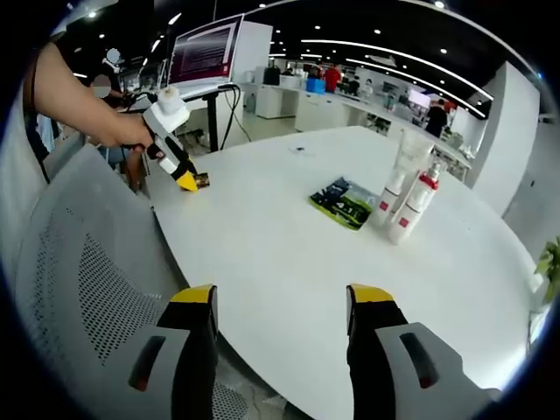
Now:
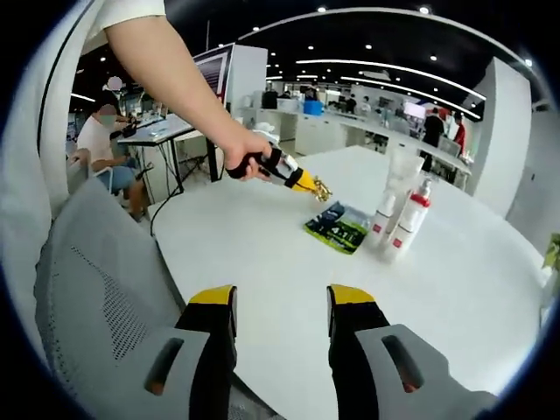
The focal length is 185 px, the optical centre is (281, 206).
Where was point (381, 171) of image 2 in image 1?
[384, 153]
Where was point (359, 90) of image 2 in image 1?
[363, 73]
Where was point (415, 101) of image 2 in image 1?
[420, 90]
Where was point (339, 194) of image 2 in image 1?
[343, 170]
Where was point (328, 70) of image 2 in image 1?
[333, 51]
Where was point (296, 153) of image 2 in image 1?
[296, 130]
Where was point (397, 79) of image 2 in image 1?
[404, 66]
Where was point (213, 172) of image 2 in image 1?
[213, 143]
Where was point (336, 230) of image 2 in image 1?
[341, 205]
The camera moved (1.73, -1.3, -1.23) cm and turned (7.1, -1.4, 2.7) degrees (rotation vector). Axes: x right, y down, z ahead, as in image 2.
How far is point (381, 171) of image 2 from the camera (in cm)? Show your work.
In image 1: (384, 153)
Lens distortion: too large to triangulate
Depth ≈ 68.0 cm
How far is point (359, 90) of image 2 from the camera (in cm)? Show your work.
In image 1: (363, 73)
Lens distortion: too large to triangulate
Depth ≈ 441.3 cm
